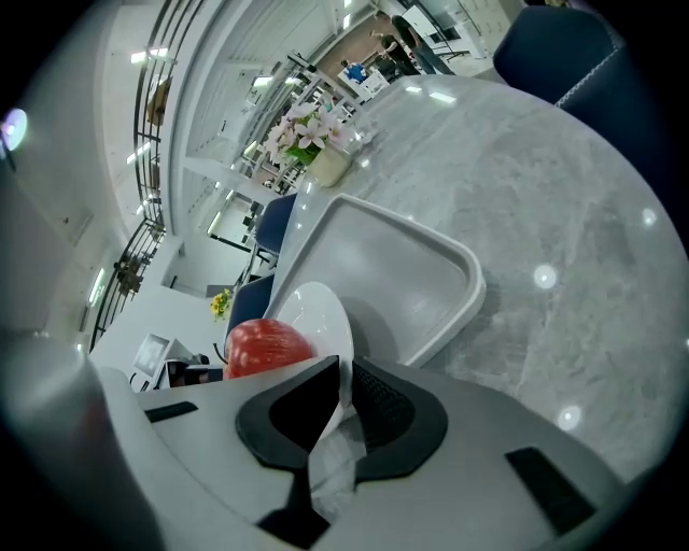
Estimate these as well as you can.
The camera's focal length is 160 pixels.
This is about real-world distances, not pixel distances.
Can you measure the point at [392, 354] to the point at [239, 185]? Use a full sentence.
Going straight from the point at [392, 354] to the point at [239, 185] covers 325.3 centimetres.
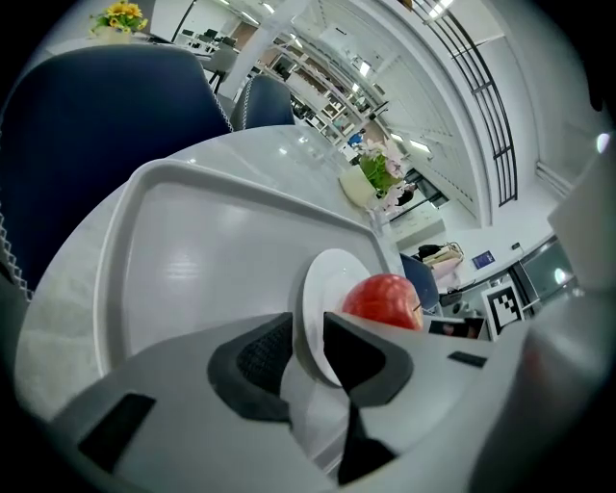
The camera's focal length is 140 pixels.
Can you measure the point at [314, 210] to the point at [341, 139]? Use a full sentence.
Going straight from the point at [314, 210] to the point at [341, 139] covers 250.7 centimetres.
